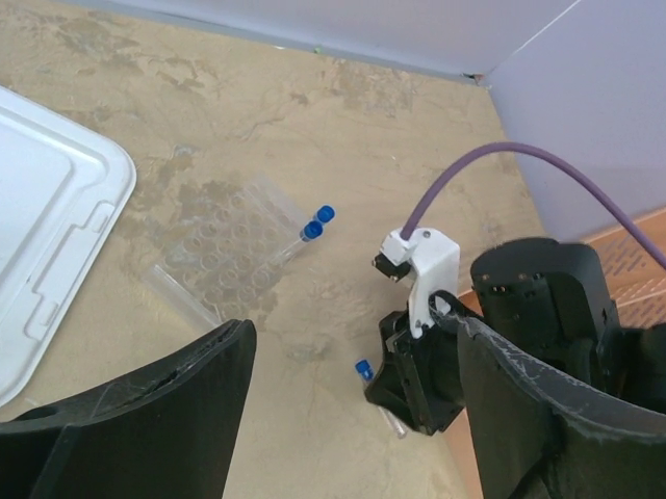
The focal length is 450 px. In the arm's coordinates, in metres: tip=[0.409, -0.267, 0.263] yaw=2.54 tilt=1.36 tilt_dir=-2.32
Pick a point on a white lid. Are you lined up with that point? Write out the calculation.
White lid: pixel (17, 160)
Where the gripper would land if it went straight down: (171, 415)
Error right in the image ≈ -0.140 m
Error up in the image ≈ 0.153 m
Image right, in the arm's axes = (cos(yaw), sin(yaw)) = (cos(2.54), sin(2.54)) = (-0.824, 0.566)
Image up, in the arm's axes = (-sin(yaw), cos(yaw)) = (-0.566, -0.824)
Move = error right × image right + error up × image up = -0.140 × (-0.824, 0.566) + 0.153 × (-0.566, -0.824) = (0.029, -0.205) m
Target = tip + move = (0.409, -0.267) + (0.029, -0.205) = (0.438, -0.472) m
Distance to move = √(0.029² + (-0.205)²) = 0.207 m
Lined up (within 0.02 m)? 0.207 ≥ 0.02, so no
